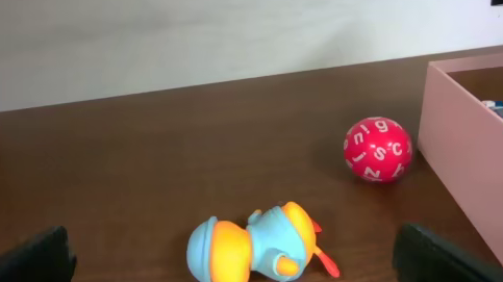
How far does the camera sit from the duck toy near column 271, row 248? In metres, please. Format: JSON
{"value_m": 0.248}
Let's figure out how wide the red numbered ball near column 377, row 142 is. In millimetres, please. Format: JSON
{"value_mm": 62}
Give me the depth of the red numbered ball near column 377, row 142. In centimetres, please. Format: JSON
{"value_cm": 31.9}
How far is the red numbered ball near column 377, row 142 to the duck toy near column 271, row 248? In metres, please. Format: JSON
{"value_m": 0.148}
